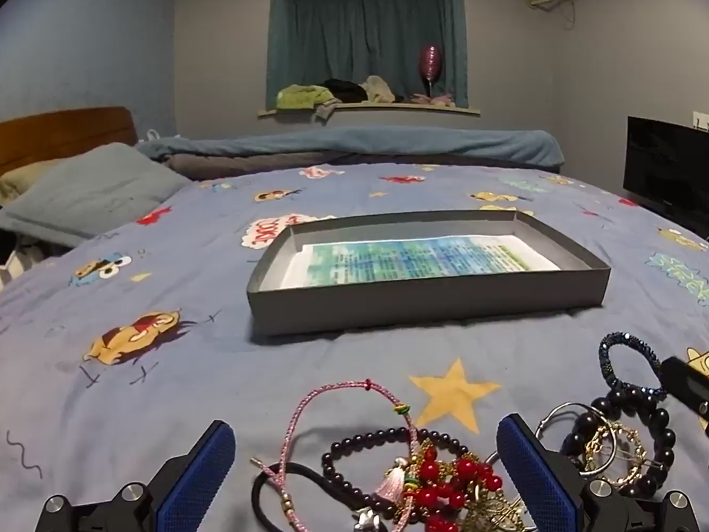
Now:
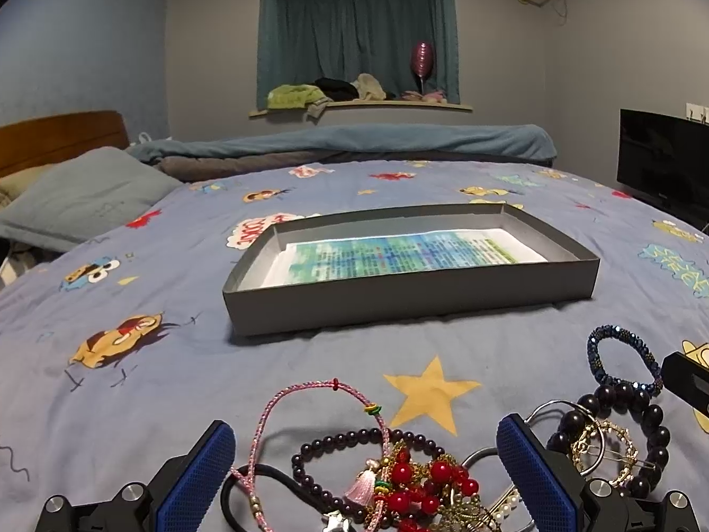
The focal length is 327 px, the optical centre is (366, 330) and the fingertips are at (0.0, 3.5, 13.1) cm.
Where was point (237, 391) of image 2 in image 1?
[261, 389]
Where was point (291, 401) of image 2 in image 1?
[321, 401]
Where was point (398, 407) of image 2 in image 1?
[423, 407]
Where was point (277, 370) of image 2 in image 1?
[301, 370]
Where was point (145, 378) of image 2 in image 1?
[166, 375]
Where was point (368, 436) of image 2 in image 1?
[396, 435]
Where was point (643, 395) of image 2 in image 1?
[651, 399]
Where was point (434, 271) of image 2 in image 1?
[451, 276]
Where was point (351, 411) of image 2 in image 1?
[379, 411]
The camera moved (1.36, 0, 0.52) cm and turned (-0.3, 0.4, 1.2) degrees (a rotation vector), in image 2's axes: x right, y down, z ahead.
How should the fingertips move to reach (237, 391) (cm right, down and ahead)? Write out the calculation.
In image 1: (261, 389)
Lens distortion: too large to triangulate
Estimated depth ≈ 17.1 cm
Right of the camera ≈ -7.2 cm
Down from the camera ≈ 3.4 cm
Offset = (right, down, depth) − fingertips = (-7.2, 3.4, 17.1) − (0.0, 3.5, 13.1) = (-7.2, -0.1, 4.0) cm
If I closed now, would that point be between the fingertips? no
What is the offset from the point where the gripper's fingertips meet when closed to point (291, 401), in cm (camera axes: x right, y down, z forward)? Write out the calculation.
In image 1: (321, 401)
Lens distortion: small
Without the rotation = (321, 401) rotated by (0.3, -0.4, -1.2) degrees = (320, 400)
Parallax in x = 320 − 291 = 29 px
Pixels from centre = 320 − 366 = -46 px
Depth = (focal length × move right − pixels from centre × move ahead) / parallax = (327 × 1.36 − (-46) × 0.52) / 29 = (444.72 − (-23.92)) / 29 = 468.64 / 29 = 16.2 cm
Right of the camera ≈ -3.9 cm
Down from the camera ≈ 3.6 cm
Offset = (right, down, depth) − fingertips = (-3.9, 3.6, 16.2) − (0.0, 3.5, 13.1) = (-3.9, 0.1, 3.1) cm
If I closed now, would that point be between the fingertips? no
